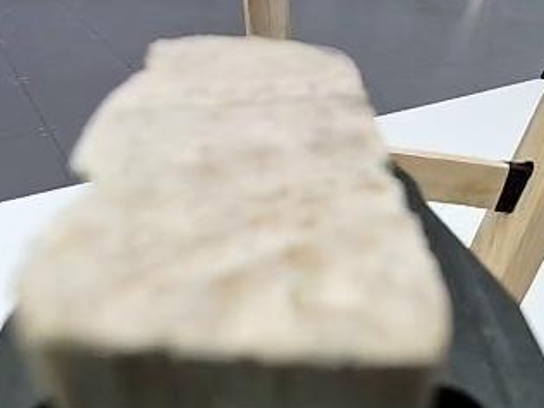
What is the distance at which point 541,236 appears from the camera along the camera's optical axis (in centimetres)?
18.5

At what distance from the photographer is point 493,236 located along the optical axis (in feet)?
0.625

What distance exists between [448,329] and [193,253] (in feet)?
0.094

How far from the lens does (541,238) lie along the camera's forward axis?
7.32 inches

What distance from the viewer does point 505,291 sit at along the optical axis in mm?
63

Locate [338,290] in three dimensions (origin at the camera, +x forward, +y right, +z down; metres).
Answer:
(0.056, 0.007, 0.009)

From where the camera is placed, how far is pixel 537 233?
0.185 m

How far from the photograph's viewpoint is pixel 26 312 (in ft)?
0.187

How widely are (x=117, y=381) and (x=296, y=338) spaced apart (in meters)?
0.019

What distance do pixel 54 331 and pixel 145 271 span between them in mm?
10

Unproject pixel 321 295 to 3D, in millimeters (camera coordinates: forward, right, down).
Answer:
(55, 5, 9)

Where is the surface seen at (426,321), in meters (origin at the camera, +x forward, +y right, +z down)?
(0.056, 0.016, 0.012)

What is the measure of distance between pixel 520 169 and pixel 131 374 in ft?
0.551

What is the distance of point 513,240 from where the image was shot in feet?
0.609

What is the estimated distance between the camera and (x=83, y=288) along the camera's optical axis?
5.7 centimetres

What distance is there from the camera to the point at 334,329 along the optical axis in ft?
0.173
